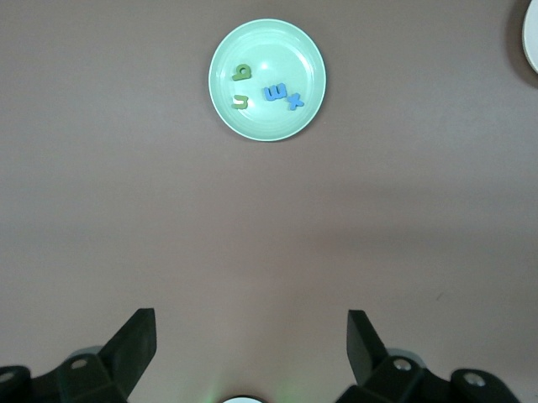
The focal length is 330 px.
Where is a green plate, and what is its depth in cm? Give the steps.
Location: (281, 54)
Edge pixels: (267, 19), (267, 140)
Apparent size = 140 − 19 = 121 px
Real size ≈ 19.8 cm
Distance from the camera = focal length × real size / apparent size = 330 × 19.8 / 121 = 54.0 cm
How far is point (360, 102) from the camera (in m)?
0.58
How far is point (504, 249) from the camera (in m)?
0.62
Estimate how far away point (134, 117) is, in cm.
59.4
